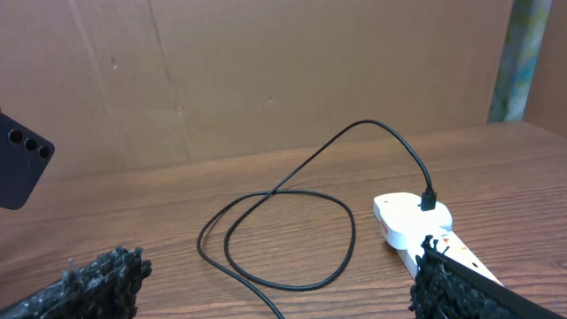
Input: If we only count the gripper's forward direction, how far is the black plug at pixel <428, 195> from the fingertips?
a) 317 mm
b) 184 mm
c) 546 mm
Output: b) 184 mm
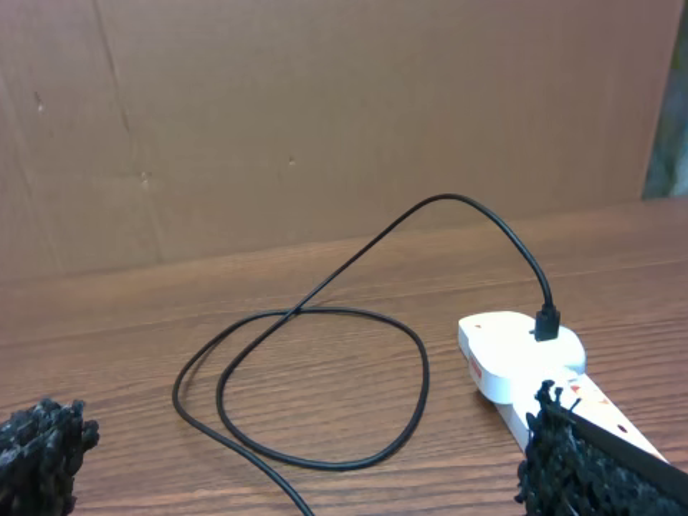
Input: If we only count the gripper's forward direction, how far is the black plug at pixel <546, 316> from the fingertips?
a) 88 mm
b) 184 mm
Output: b) 184 mm
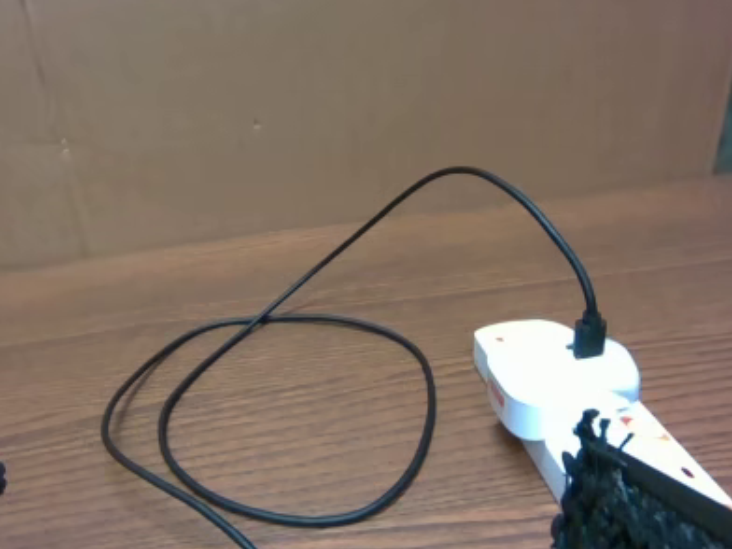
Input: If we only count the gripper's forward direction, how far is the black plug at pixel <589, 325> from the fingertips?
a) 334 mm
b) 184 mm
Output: b) 184 mm
